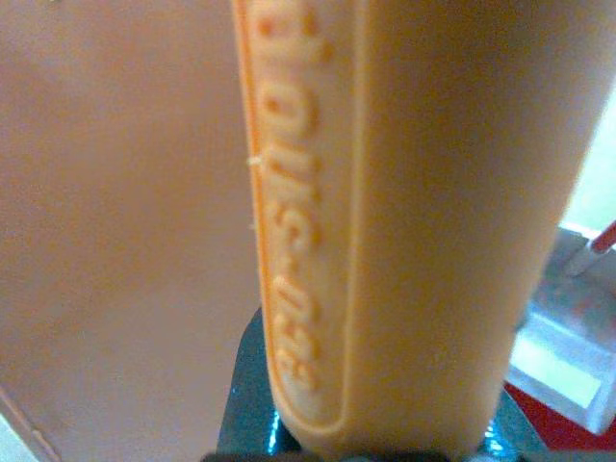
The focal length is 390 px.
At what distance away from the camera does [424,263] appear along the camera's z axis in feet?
0.17

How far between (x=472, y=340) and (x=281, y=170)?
3.8 centimetres

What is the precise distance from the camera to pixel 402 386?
0.196 ft

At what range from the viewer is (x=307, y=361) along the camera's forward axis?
0.207 ft

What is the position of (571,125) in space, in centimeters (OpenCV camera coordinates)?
(3.2, -1.3, 4.8)

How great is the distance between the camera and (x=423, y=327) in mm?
56

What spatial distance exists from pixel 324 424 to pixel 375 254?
3.1 centimetres

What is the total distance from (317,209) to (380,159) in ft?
0.04

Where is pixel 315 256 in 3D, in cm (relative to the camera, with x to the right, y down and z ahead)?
(0.1, 0.4, 5.7)

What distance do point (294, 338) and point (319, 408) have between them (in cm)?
1.2

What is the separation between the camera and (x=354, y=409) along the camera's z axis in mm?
62

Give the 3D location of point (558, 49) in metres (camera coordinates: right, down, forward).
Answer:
(0.027, -0.020, 0.043)

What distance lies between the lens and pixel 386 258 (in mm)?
52

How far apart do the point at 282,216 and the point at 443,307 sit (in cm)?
2.6

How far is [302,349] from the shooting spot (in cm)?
6.4

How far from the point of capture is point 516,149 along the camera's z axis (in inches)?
1.88

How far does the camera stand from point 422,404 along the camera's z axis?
0.202ft
